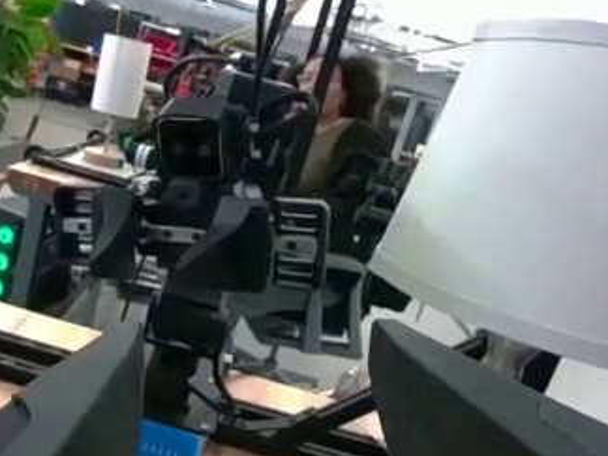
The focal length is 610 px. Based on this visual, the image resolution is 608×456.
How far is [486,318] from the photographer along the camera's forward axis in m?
0.416

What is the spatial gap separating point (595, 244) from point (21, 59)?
1.446ft

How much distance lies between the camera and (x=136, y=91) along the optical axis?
205.1cm

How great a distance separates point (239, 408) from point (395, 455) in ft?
2.063

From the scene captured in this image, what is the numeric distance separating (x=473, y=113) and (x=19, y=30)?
1.163 ft

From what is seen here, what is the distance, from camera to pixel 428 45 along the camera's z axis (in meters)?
4.606

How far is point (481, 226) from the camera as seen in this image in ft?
1.400

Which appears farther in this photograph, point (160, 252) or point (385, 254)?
point (385, 254)

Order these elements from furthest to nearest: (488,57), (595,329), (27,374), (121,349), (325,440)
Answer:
(325,440), (27,374), (488,57), (595,329), (121,349)

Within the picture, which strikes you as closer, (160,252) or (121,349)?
(121,349)

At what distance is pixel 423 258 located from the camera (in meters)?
0.449

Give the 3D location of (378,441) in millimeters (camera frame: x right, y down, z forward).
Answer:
(87, 260, 750)

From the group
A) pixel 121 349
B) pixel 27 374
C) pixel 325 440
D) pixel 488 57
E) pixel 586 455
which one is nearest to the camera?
pixel 586 455

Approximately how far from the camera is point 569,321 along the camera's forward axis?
40.6 centimetres

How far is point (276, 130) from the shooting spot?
0.435m

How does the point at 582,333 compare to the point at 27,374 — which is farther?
the point at 27,374

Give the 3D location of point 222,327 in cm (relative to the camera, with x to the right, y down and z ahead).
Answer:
(-8.9, 10.7, 64.7)

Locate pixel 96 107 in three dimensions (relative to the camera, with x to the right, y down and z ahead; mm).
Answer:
(-708, -411, 2004)

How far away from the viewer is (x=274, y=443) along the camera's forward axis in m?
0.677

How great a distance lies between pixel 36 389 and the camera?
0.071 m

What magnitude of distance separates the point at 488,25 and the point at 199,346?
41.1 centimetres

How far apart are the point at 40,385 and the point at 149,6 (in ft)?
15.675

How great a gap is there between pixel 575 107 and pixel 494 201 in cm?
7.4
